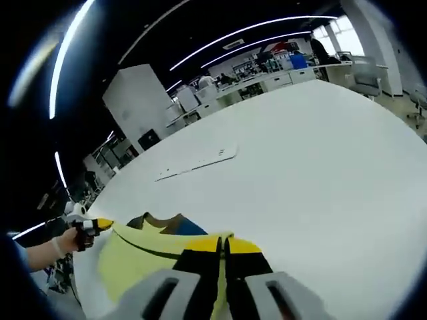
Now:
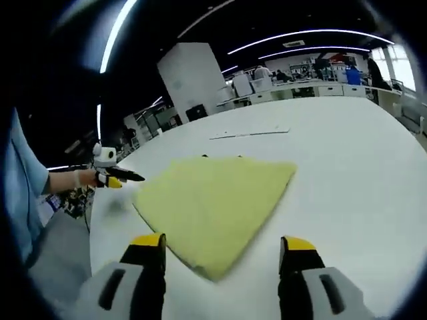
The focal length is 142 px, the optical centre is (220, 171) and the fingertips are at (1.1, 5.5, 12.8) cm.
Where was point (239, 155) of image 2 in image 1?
[179, 213]
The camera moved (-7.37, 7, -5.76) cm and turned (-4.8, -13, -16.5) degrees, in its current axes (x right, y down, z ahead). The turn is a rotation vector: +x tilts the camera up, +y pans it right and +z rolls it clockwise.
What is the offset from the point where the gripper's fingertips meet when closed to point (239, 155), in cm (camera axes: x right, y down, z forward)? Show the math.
Match in image 1: (179, 213)
Lens distortion: small
Corrected for the turn = (179, 213) rotated by (4.8, 13, 16.5) degrees = (204, 191)
Disparity in y = 191 - 155 = 36 px
Pixels from centre = 191 - 171 = 20 px
Depth = (focal length * move down - pixels from centre * move ahead) / disparity = (142 * 7 - 20 * (-5.76)) / 36 = (994 - (-115.2)) / 36 = 1109.2 / 36 = 30.8 cm
Right of the camera = (x - centre x) * depth / focal length = (239 - 220) * 30.8 / 142 = 4.1 cm
Down from the camera = (y - centre y) * depth / focal length = (155 - 171) * 30.8 / 142 = -3.5 cm
Offset = (right, down, depth) - fingertips = (4.1, -3.5, 30.8) - (1.1, 5.5, 12.8) = (3.0, -9.0, 18.0) cm
Between the fingers? no
